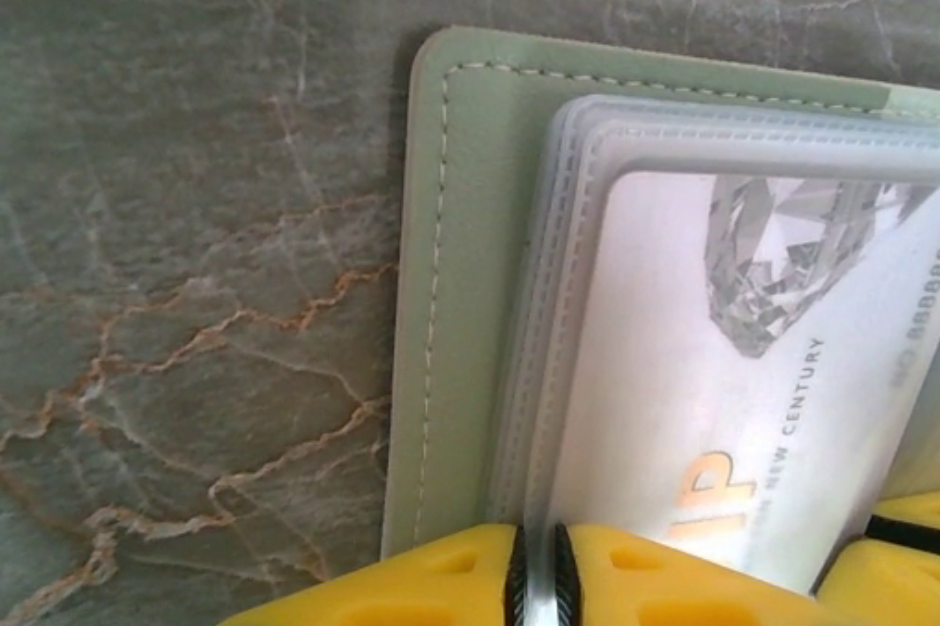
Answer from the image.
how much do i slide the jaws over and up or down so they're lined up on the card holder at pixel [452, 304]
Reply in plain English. 0.011m to the left and 0.034m up, then it's aligned.
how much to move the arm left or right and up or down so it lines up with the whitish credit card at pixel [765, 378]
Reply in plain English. The move is 0.028m to the right and 0.022m up.
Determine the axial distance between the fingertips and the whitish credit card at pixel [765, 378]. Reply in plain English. Around 0.009m forward.
